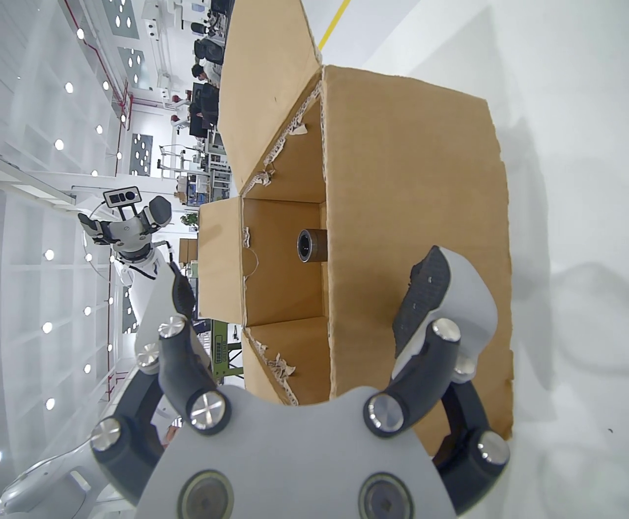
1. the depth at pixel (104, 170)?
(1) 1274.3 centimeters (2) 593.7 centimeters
(2)
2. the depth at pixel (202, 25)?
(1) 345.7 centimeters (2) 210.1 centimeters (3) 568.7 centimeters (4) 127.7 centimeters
(1)
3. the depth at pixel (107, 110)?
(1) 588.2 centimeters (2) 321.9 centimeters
(1)
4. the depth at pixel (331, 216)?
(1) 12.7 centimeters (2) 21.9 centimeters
(1)
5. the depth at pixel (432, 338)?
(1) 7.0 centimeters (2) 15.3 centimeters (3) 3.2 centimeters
(1)
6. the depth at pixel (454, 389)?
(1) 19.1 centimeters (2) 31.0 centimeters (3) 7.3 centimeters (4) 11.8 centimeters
(3)
